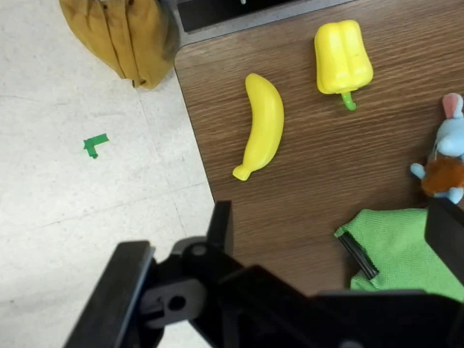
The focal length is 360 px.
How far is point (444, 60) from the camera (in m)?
0.327
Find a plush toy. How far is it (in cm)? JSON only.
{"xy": [462, 142], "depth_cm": 30.9}
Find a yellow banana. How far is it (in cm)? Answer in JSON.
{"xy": [265, 100], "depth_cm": 30.8}
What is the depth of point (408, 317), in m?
0.091
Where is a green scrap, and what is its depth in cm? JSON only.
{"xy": [101, 139], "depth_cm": 103.7}
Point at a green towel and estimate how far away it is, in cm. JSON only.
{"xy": [386, 231], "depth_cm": 34.2}
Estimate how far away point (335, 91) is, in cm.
29.8
